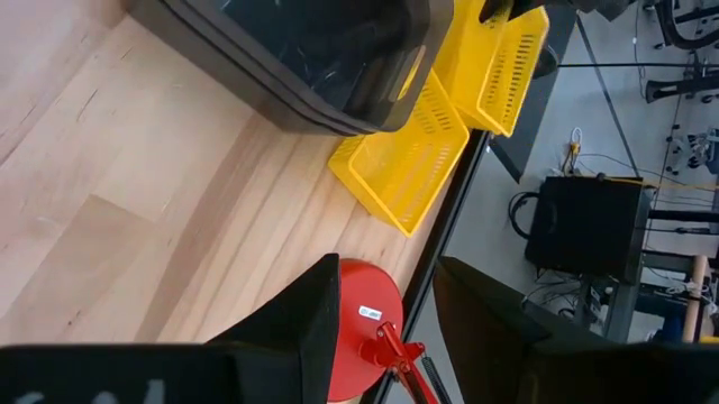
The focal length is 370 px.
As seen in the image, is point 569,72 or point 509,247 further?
point 569,72

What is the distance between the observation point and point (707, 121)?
172.38 inches

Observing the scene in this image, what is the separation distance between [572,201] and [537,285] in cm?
67.1

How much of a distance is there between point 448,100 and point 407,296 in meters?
0.240

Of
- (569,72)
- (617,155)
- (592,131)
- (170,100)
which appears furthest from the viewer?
(617,155)

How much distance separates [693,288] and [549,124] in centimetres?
125.8

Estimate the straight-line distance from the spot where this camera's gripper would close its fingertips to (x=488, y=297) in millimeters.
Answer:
37

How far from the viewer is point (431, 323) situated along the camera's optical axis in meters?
1.806

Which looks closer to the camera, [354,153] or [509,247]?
[354,153]

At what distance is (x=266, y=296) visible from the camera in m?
0.337

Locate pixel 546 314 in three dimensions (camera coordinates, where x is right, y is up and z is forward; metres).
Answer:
(0.036, -0.021, 0.068)

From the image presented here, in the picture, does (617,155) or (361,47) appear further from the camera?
(617,155)

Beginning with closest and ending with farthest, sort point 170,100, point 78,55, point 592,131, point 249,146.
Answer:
point 78,55 → point 170,100 → point 249,146 → point 592,131

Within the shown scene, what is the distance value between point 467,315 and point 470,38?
39.1 centimetres

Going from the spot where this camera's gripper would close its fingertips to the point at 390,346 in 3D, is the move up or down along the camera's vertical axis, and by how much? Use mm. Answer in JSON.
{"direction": "down", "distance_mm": 117}

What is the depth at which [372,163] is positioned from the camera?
16.05 inches

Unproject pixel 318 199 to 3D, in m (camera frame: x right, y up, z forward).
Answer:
(-0.039, 0.006, 0.366)

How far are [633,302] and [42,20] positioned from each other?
2673 millimetres

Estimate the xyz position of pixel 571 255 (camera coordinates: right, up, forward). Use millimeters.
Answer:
(1281, -302, 2159)

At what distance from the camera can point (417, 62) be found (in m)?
0.288

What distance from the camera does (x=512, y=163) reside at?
2.205 metres

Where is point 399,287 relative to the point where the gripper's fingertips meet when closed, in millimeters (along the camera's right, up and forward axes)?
(42, -85, 343)

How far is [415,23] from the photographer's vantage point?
30.5 cm

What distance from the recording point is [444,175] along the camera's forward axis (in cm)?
40.6

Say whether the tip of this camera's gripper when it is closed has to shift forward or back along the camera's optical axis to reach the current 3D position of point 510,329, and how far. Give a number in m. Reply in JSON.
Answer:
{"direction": "back", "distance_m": 0.044}

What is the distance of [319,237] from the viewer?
37.0 cm

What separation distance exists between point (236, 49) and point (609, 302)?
2.608 metres
